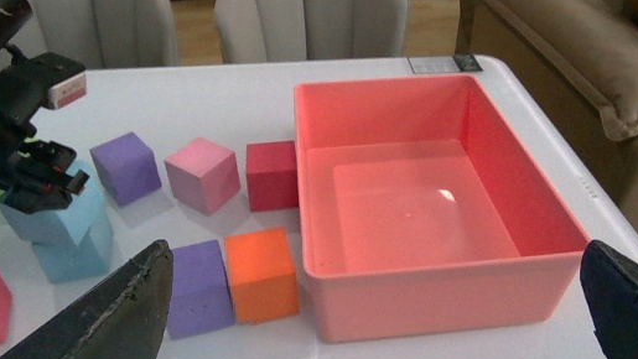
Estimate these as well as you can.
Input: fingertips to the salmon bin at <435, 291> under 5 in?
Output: No.
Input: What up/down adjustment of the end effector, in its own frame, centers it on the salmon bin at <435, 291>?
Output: 9.4 in down.
